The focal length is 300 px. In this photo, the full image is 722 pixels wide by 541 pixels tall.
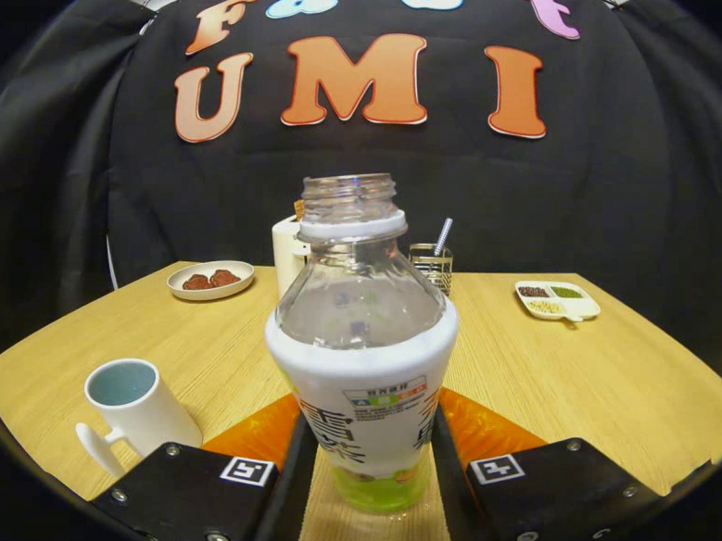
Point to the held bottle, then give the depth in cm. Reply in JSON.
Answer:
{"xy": [363, 353], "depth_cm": 7.7}

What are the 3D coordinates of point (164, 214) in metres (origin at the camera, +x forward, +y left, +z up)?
(0.750, 0.583, 0.184)

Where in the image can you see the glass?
(433, 267)

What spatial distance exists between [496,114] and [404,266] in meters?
0.662

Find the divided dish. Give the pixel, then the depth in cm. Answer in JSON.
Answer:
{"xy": [557, 300], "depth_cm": 42.3}

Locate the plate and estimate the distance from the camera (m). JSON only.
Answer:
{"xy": [210, 280], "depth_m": 0.547}

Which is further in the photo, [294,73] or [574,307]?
[294,73]

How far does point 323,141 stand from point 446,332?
63.8 cm

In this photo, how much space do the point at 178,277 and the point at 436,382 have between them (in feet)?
1.996

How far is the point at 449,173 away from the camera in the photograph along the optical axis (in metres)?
0.602

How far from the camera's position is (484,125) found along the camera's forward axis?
55.6cm

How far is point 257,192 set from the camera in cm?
68.1

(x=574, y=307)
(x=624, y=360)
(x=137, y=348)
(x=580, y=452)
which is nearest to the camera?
(x=580, y=452)

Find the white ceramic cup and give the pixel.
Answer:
(136, 408)

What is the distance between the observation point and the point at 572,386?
24.6 centimetres

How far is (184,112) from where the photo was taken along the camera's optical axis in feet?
2.095

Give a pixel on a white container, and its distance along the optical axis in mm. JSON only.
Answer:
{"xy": [285, 253], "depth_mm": 436}

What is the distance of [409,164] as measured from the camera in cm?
60.6

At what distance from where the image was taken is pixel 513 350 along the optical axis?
331mm

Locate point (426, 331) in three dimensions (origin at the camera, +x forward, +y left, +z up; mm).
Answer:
(84, -19, -20)

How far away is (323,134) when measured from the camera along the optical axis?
60.5 centimetres

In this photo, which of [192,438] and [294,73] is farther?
[294,73]

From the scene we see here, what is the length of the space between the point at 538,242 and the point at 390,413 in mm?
693
